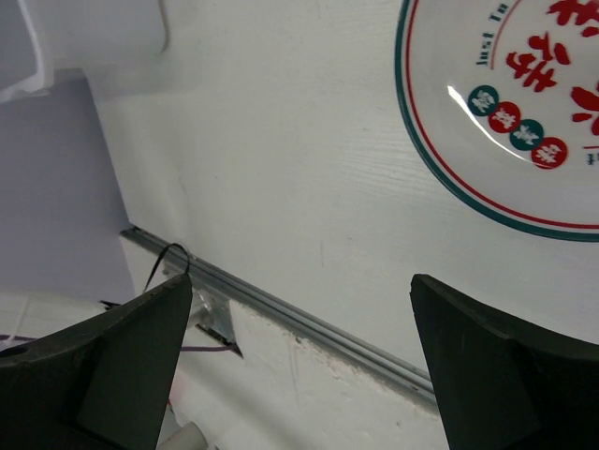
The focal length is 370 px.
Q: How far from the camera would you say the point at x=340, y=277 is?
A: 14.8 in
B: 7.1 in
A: A: 14.8 in
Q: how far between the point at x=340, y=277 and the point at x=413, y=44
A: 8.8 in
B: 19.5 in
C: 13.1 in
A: A: 8.8 in
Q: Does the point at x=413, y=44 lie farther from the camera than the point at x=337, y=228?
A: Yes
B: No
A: B: No
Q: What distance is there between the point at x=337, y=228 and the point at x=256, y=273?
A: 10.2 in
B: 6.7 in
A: B: 6.7 in
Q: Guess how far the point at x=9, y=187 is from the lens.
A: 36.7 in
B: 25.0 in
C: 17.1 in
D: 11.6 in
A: B: 25.0 in
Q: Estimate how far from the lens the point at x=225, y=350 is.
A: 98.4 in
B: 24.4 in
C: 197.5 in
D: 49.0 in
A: B: 24.4 in
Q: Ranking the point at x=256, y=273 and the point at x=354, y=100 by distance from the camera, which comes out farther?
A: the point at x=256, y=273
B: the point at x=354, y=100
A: A: the point at x=256, y=273
